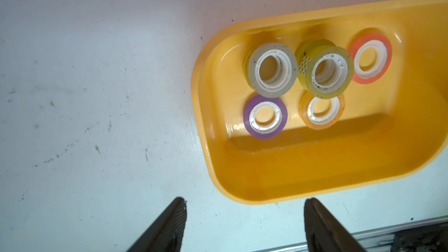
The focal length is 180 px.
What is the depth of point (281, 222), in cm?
29.5
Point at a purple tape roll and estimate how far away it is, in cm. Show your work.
Location: (262, 131)
Endpoints: (243, 114), (286, 121)
Size in the image = √((286 - 243)² + (121 - 114)²) = 44 px
True size ≈ 5.3 cm
Distance from the camera = focal length × true size / size in the image = 180 × 5.3 / 44 = 21.7 cm
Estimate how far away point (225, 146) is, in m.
0.219
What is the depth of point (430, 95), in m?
0.187
